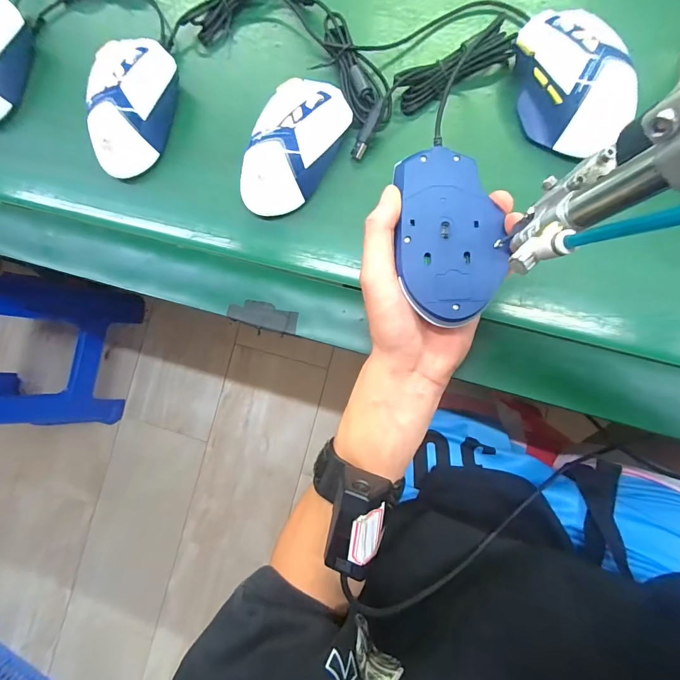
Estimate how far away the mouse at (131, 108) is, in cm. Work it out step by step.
Edges: (131, 38), (131, 178)
Real size ≈ 12.7 cm
Size in pixels = 178 - 38 = 140 px
Focal length ≈ 370 px
Distance = focal length * real size / size in pixels = 370 * 12.7 / 140 = 33.6 cm
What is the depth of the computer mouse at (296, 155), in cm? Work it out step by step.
Edges: (324, 82), (258, 216)
Real size ≈ 13.0 cm
Size in pixels = sqrt((324 - 258)^2 + (216 - 82)^2) = 149 px
Distance = focal length * real size / size in pixels = 370 * 13.0 / 149 = 32.3 cm
